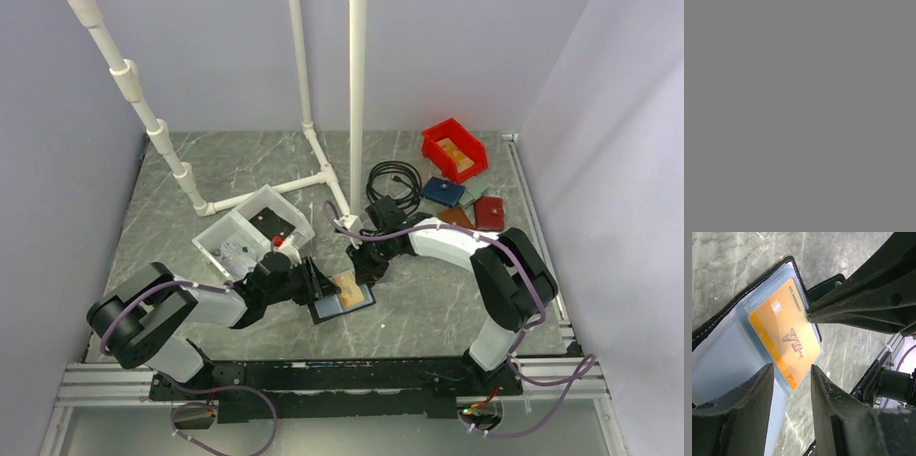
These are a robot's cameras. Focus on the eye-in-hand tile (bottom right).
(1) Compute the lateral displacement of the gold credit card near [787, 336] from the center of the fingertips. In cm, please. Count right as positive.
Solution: -0.5
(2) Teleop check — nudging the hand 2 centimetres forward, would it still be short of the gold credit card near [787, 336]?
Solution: yep
